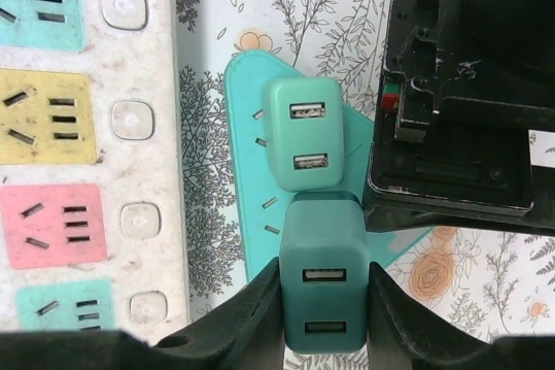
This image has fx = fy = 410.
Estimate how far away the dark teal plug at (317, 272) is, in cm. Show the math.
Real size ≈ 2.5 cm
Edges: (280, 272), (368, 272)
Apparent size = 368 - 280 = 88 px
Distance = focal length * real size / apparent size = 410 * 2.5 / 88 = 11.6 cm
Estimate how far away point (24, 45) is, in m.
0.143
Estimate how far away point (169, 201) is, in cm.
17.6
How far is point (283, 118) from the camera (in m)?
0.140
